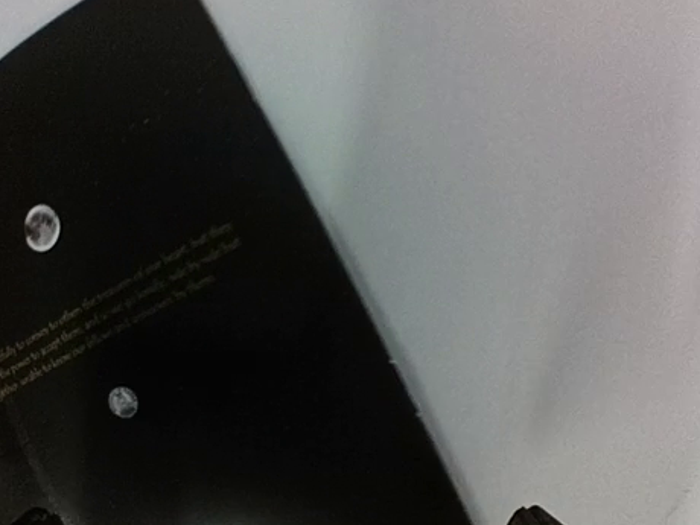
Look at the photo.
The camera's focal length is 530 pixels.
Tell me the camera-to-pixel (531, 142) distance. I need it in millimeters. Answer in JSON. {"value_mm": 117}
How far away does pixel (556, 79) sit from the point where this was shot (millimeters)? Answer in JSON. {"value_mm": 117}
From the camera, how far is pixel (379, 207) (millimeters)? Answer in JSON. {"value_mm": 115}
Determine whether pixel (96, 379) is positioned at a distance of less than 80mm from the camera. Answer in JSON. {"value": false}
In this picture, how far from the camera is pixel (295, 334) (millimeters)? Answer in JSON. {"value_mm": 113}
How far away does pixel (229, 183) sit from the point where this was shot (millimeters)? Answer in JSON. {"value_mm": 113}
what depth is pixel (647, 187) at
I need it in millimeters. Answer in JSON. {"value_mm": 118}
